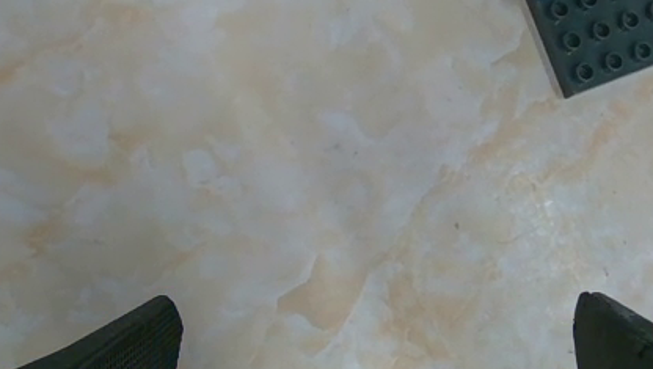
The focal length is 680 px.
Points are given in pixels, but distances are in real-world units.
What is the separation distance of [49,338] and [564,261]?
233mm

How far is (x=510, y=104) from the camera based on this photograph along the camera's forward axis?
0.32 m

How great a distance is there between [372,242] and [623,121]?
0.14 metres

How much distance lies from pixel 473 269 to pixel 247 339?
0.11 m

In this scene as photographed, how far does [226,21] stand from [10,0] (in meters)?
0.09

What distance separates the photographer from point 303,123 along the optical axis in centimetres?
31.2

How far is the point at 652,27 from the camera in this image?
322 millimetres

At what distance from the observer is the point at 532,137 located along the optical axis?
1.048 feet

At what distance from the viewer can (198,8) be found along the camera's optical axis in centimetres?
31.5

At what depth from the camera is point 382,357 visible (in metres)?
0.30

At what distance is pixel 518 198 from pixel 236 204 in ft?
0.43

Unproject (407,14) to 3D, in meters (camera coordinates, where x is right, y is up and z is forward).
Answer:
(0.039, 0.079, 0.322)

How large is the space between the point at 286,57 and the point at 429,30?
6.8cm

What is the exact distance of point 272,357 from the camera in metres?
0.30

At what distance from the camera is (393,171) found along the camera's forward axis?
31.2 centimetres

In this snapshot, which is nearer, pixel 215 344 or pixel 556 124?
pixel 215 344

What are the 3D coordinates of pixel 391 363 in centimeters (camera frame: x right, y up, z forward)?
(3.0, -8.1, 30.2)

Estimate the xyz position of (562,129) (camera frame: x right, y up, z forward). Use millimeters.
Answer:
(114, 26, 321)

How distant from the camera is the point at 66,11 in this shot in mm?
310

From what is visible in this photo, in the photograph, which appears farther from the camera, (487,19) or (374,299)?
(487,19)

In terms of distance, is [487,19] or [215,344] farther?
[487,19]
